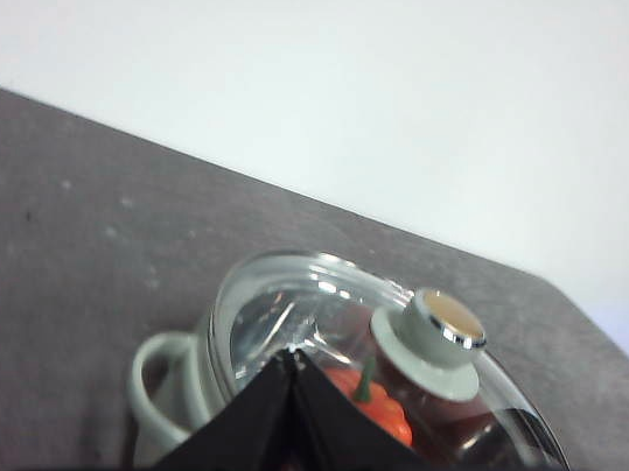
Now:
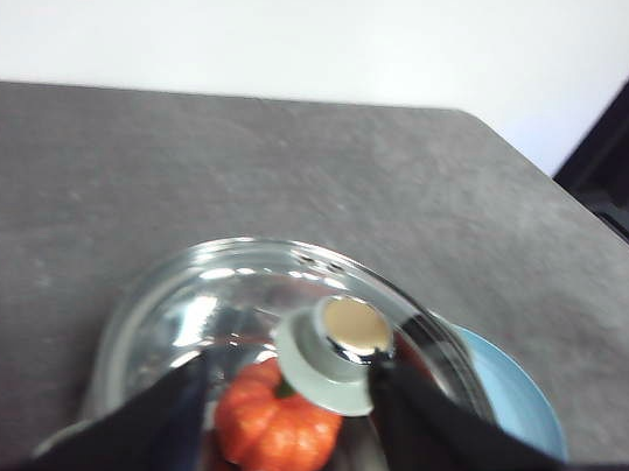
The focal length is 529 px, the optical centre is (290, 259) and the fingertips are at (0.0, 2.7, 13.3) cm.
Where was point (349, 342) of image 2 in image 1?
[449, 323]
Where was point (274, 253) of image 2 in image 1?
[370, 287]
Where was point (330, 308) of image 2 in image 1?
[433, 301]
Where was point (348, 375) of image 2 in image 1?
[441, 360]
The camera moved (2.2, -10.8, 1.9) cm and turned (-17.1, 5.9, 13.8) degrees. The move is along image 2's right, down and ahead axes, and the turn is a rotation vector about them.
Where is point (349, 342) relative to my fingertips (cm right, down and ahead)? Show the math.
Match in image 1: (449, 323)
Lens distortion: small
Corrected for the turn = (449, 323) rotated by (17.1, -5.9, -13.8) degrees = (385, 132)
Parallax in y = 132 − 342 = -210 px
Pixels from centre = 132 − 259 = -127 px
Depth = (focal length × move down − pixels from centre × move ahead) ÷ parallax = (529 × (-10.8) − (-127) × 1.9) ÷ (-210) = (-5713.2 − (-241.3)) ÷ (-210) = -5471.9 ÷ (-210) = 26.1 cm
Right of the camera = (x − centre x) × depth ÷ focal length = (349 − 290) × 26.1 ÷ 529 = 2.9 cm
Down from the camera = (y − centre y) × depth ÷ focal length = (342 − 259) × 26.1 ÷ 529 = 4.1 cm
From the fingertips = (right, down, depth) − fingertips = (2.9, 4.1, 26.1) − (0.0, 2.7, 13.3) = (2.9, 1.4, 12.8) cm
Between the fingers? no
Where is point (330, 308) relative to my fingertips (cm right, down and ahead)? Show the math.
Match in image 1: (433, 301)
Lens distortion: small
Corrected for the turn = (433, 301) rotated by (17.1, -5.9, -13.8) degrees = (366, 114)
Parallax in y = 114 − 308 = -194 px
Pixels from centre = 114 − 259 = -145 px
Depth = (focal length × move down − pixels from centre × move ahead) ÷ parallax = (529 × (-10.8) − (-145) × 1.9) ÷ (-194) = (-5713.2 − (-275.5)) ÷ (-194) = -5437.7 ÷ (-194) = 28.0 cm
Right of the camera = (x − centre x) × depth ÷ focal length = (330 − 290) × 28.0 ÷ 529 = 2.1 cm
Down from the camera = (y − centre y) × depth ÷ focal length = (308 − 259) × 28.0 ÷ 529 = 2.6 cm
From the fingertips = (right, down, depth) − fingertips = (2.1, 2.6, 28.0) − (0.0, 2.7, 13.3) = (2.1, -0.1, 14.7) cm
Between the fingers? no
